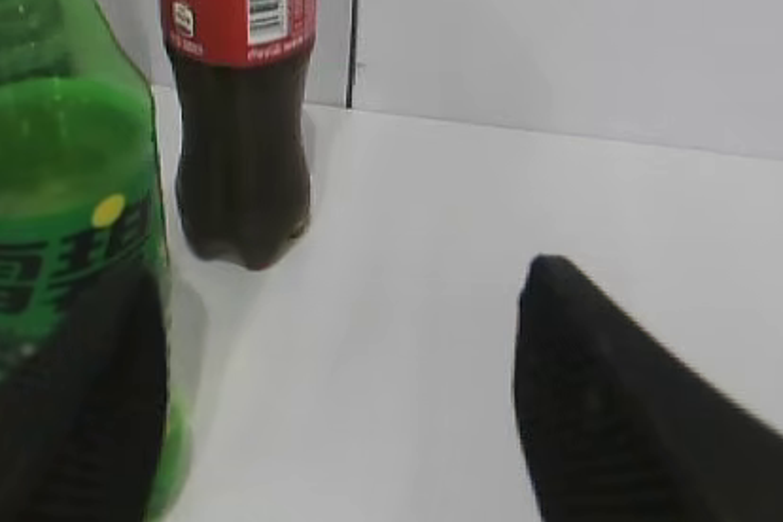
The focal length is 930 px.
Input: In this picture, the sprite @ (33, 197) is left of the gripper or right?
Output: Left.
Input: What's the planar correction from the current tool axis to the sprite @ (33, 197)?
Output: Left: 3.0 inches, then down: 1.3 inches.
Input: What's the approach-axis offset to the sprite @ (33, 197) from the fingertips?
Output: 4.1 inches.
